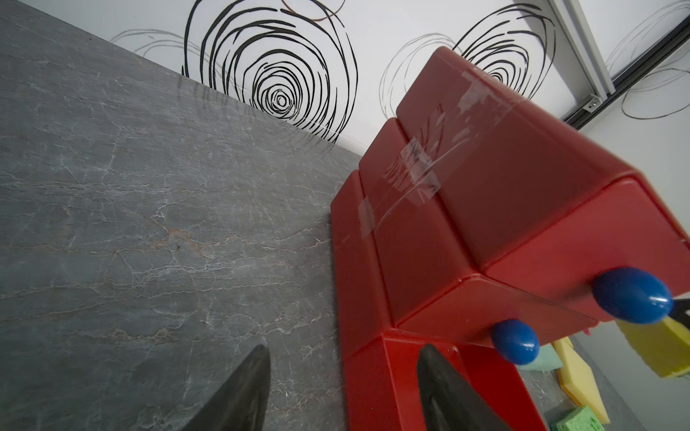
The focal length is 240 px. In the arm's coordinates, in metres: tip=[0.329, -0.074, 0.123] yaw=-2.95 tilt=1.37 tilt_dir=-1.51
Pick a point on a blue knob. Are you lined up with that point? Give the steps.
Blue knob: pixel (514, 337)
Going straight down, the gripper lands at: (247, 422)
Offset right in the image ≈ 0.150 m
Offset up in the image ≈ 0.042 m
Image right, in the arm's axes = (cos(yaw), sin(yaw)) = (cos(-2.95), sin(-2.95)) = (-0.982, -0.190)
Image up, in the arm's axes = (-sin(yaw), cos(yaw)) = (0.190, -0.982)
Move = offset right × image right + offset up × image up = 0.150 × (-0.982, -0.190) + 0.042 × (0.190, -0.982) = (-0.139, -0.070) m
Target = tip + move = (0.329, -0.074) + (-0.139, -0.070) = (0.190, -0.144) m
Length of the move = √((-0.139)² + (-0.070)²) = 0.156 m
Lined up (within 0.02 m)? 0.156 ≥ 0.02, so no
